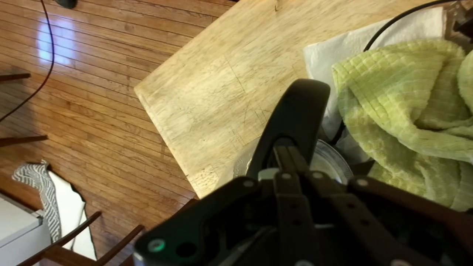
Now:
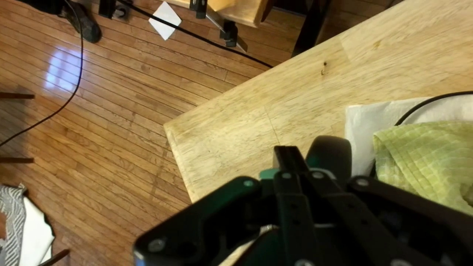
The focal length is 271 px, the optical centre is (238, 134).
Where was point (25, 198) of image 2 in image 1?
[50, 172]
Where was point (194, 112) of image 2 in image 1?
[158, 71]
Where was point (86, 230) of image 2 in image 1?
[111, 193]
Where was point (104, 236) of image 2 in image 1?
[127, 196]
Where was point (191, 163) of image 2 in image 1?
[167, 122]
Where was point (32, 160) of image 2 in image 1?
[46, 137]
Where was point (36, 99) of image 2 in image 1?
[33, 77]
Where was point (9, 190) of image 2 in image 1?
[33, 167]
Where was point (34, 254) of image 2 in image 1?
[72, 219]
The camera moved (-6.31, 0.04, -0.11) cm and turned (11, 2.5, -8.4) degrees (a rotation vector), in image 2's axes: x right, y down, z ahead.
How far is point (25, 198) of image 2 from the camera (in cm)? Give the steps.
Match in image 1: (50, 172)
Lens distortion: small
Corrected for the turn = (50, 172) rotated by (-11, -2.5, 8.4) degrees = (17, 198)
Shift in x = 17 − 25 = -8 px, too small to triangulate
Depth by eye ≈ 193.6 cm
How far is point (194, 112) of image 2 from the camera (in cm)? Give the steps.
Match in image 1: (158, 71)
Lens distortion: small
Corrected for the turn = (158, 71) rotated by (-11, -2.5, 8.4) degrees = (154, 112)
Shift in x = 154 − 194 = -40 px
Pixels from centre = 154 − 238 = -84 px
Depth = (focal length × move right − pixels from centre × move ahead) ÷ shift = (271 × (-6.31) − (-84) × (-0.11)) ÷ (-40) = (-1710.01 − 9.24) ÷ (-40) = -1719.25 ÷ (-40) = 43.0 cm
